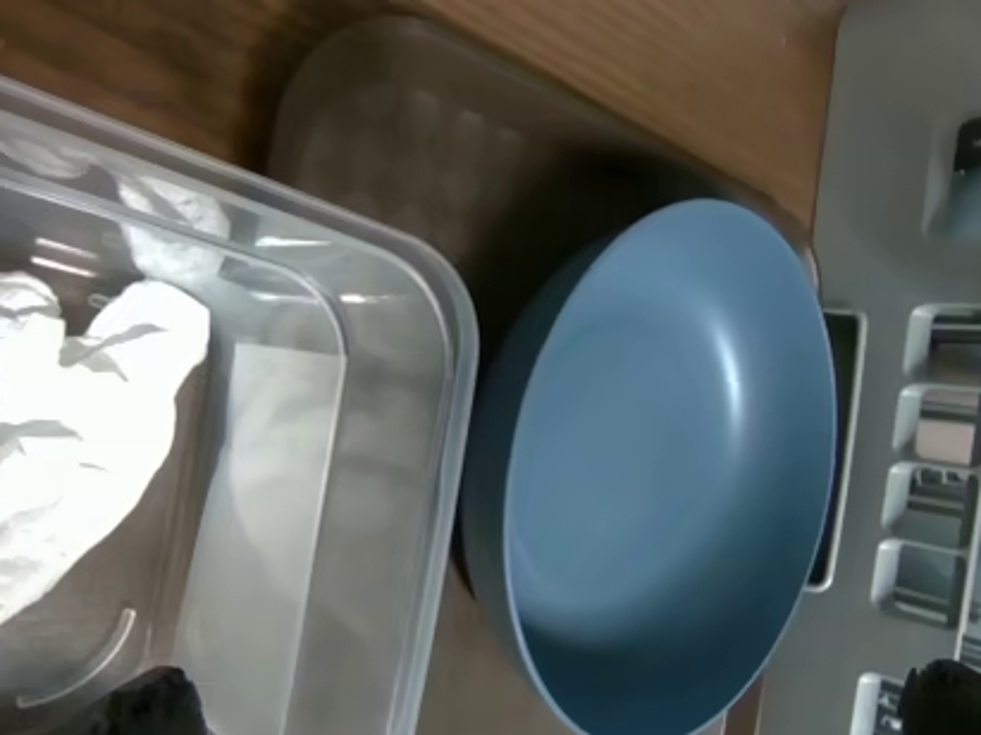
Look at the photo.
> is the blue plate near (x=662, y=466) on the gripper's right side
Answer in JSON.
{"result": true}
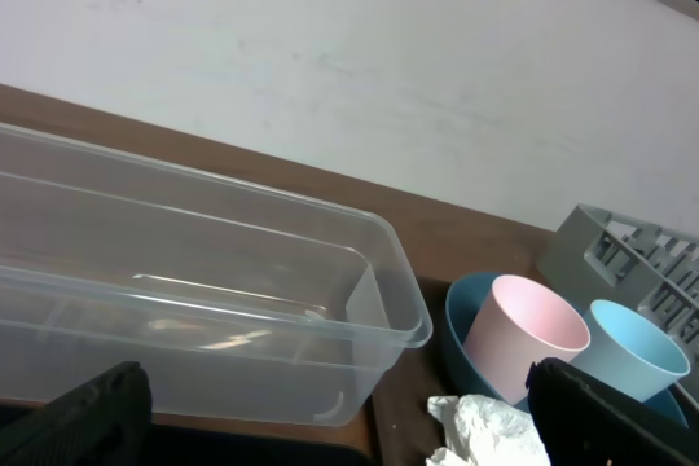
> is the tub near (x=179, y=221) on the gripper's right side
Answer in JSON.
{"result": false}
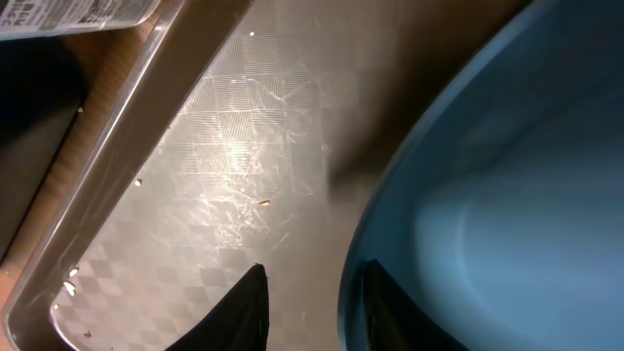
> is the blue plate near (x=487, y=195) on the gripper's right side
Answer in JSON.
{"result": true}
